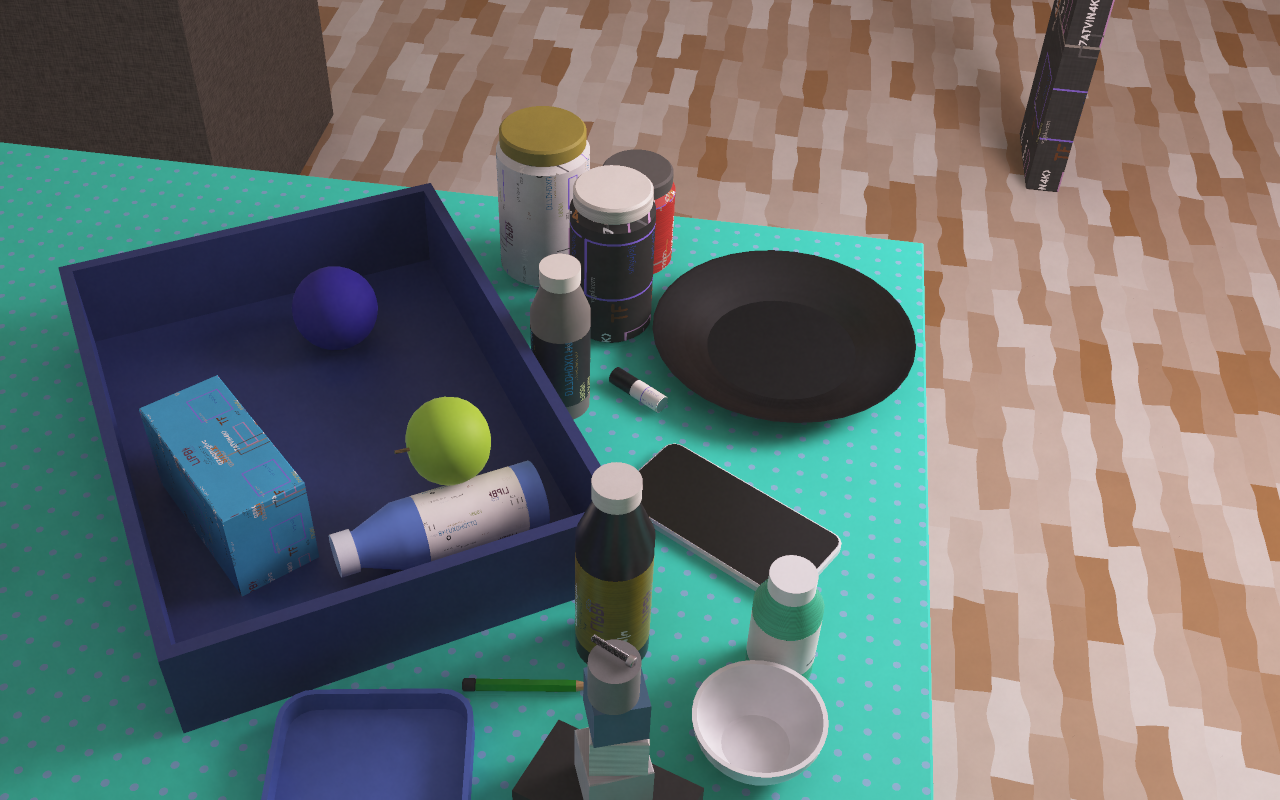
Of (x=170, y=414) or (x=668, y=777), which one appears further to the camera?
(x=170, y=414)

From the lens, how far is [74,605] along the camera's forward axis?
0.916 m

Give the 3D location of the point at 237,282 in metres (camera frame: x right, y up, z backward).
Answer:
(-0.330, 0.096, -1.124)

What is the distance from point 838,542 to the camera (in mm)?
967

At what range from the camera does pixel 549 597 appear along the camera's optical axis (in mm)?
920

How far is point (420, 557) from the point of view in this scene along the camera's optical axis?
3.018ft

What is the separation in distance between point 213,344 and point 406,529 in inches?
11.78

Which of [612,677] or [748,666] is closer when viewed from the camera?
[612,677]

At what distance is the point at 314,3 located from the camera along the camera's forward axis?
246.8cm

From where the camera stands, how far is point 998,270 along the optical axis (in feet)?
7.765

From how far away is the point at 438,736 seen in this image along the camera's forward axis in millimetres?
849

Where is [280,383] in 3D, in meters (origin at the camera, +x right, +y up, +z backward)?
(-0.282, 0.013, -1.074)

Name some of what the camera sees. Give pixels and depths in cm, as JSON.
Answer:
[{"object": "jar", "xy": [537, 185], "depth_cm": 109.5}]

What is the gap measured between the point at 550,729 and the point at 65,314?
1.868 feet

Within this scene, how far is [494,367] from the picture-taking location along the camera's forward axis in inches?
42.68

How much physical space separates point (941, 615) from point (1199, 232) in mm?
1063

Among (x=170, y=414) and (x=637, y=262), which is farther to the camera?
(x=637, y=262)

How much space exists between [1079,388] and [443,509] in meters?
1.485
